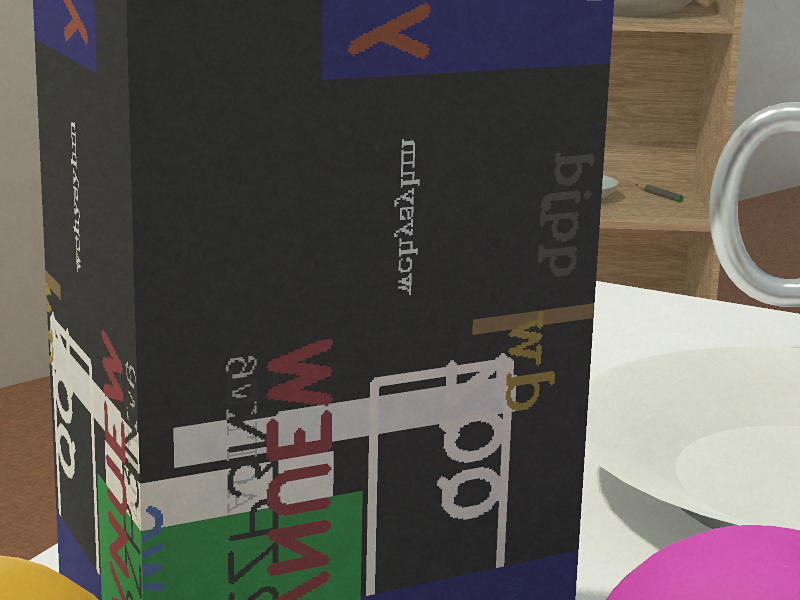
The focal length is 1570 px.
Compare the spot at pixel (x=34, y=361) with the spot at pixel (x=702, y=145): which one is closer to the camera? Depth-wise, of the spot at pixel (x=34, y=361) and the spot at pixel (x=702, y=145), the nearer is the spot at pixel (x=702, y=145).
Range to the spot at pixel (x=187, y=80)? The range from the camera to the spot at pixel (x=187, y=80) is 10.4 inches.
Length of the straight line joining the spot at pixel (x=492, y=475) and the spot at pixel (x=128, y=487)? The straight-line distance between the spot at pixel (x=492, y=475) and the spot at pixel (x=128, y=487) is 2.9 inches.
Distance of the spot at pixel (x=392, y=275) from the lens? The distance between the lens and the spot at pixel (x=392, y=275) is 11.5 inches.
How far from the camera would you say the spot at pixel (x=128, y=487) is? From the viewpoint of this photo, the spot at pixel (x=128, y=487) is 11.3 inches away.
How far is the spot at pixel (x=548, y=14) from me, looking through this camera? The spot at pixel (x=548, y=14) lies at roughly 11.4 inches from the camera.
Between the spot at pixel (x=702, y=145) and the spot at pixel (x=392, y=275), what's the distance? distance from the spot at pixel (x=702, y=145) to the spot at pixel (x=392, y=275) is roughly 78.8 inches
